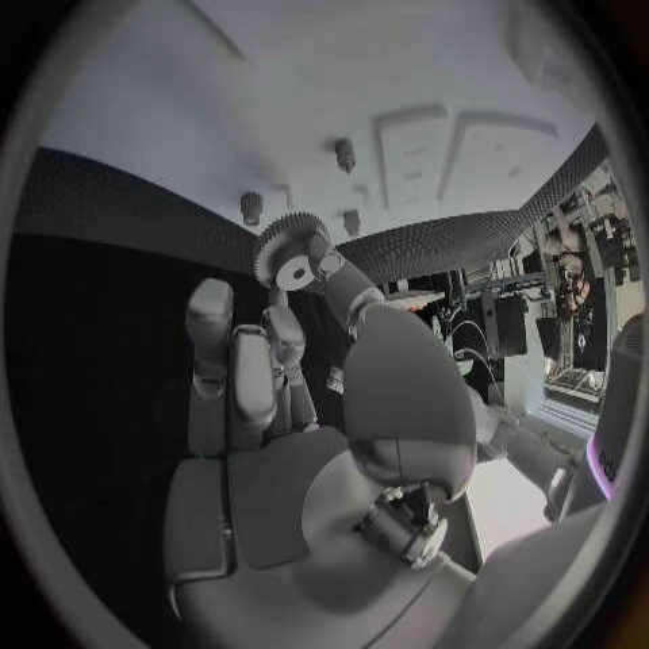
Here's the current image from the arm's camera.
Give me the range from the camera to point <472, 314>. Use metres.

1.005 metres

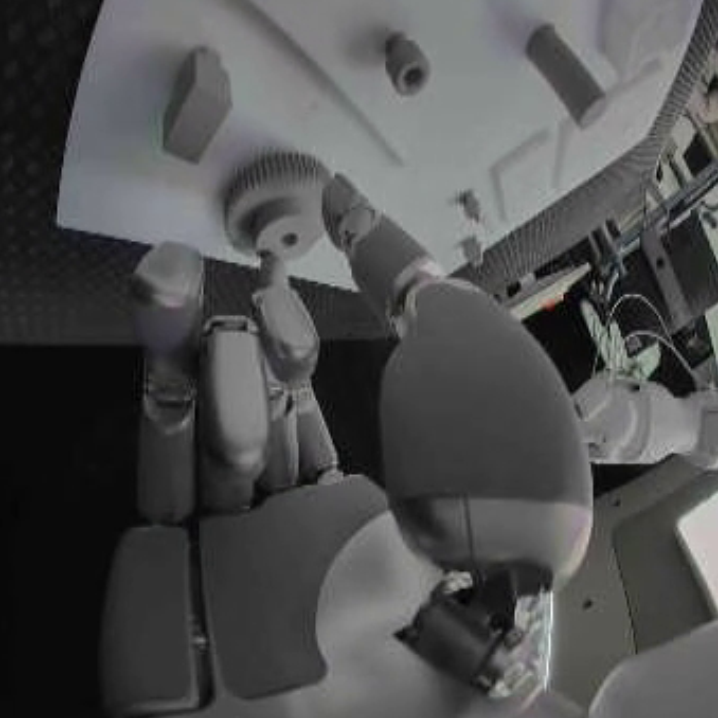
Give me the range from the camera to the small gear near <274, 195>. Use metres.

0.115 metres

